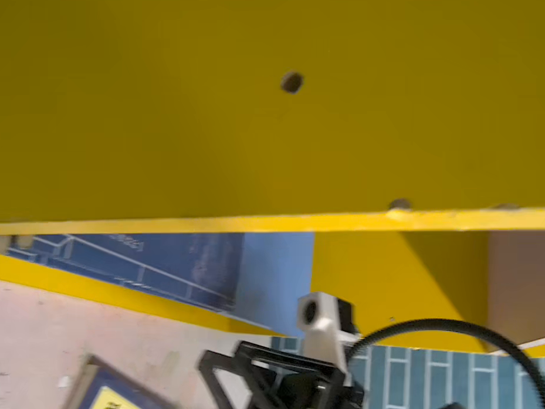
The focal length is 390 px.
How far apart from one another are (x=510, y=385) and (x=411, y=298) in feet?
1.20

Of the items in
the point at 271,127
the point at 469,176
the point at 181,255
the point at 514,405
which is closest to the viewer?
the point at 469,176

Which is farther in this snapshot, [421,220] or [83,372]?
[83,372]

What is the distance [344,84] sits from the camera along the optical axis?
0.370 ft

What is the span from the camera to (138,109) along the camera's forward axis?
0.446 feet

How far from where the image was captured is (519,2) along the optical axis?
4.09 inches

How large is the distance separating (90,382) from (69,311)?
66mm

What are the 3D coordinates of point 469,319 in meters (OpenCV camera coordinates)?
(0.269, 0.148, 0.516)

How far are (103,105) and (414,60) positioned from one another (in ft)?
0.32

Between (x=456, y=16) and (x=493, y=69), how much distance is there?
0.056ft

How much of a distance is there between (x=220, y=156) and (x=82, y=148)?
5.3cm

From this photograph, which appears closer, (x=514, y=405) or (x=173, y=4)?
(x=173, y=4)

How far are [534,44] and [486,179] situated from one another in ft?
0.10

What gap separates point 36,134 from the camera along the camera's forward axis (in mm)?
150

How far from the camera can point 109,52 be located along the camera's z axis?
0.15m

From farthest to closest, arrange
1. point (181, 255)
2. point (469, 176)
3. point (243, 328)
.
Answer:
point (243, 328) → point (181, 255) → point (469, 176)

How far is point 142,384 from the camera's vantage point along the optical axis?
443mm

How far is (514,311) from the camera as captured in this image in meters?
0.37

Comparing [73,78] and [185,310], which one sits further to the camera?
[185,310]

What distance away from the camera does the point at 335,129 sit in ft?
0.36

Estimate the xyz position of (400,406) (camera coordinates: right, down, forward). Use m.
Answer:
(0.267, 0.393, 0.757)

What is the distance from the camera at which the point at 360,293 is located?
0.58m

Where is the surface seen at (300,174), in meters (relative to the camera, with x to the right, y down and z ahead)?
(0.007, -0.006, 0.108)
